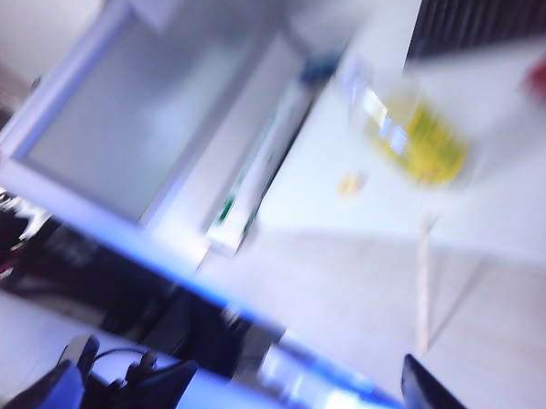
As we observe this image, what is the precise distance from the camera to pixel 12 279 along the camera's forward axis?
145.7 cm

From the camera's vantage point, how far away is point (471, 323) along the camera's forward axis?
0.403 metres

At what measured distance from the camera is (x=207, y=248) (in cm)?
91.1

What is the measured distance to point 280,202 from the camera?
0.709m

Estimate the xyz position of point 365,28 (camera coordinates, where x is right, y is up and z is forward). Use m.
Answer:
(0.188, 0.356, 0.836)

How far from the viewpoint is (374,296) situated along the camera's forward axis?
0.515m

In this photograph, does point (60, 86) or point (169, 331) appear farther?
point (169, 331)

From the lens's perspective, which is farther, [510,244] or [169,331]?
[169,331]

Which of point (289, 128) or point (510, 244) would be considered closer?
point (510, 244)

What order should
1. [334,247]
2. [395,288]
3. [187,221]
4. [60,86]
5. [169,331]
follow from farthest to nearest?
[169,331]
[187,221]
[60,86]
[334,247]
[395,288]

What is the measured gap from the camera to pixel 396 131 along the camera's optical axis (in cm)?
38.4

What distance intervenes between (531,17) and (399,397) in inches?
17.37

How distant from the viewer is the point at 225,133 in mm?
909

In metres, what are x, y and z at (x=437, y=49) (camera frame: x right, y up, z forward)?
(0.230, 0.217, 0.578)

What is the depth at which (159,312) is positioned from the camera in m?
1.642

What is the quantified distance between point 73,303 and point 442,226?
4.920 feet

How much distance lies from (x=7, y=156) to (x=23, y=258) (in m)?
0.863

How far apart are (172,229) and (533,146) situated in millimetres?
661

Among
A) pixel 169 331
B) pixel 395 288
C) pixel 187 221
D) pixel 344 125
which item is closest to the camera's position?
pixel 395 288

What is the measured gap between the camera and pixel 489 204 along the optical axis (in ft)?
1.304

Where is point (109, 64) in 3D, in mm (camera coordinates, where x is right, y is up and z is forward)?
(-316, 271, 810)

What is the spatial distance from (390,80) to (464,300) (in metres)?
0.391

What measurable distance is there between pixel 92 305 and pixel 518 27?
1592 millimetres
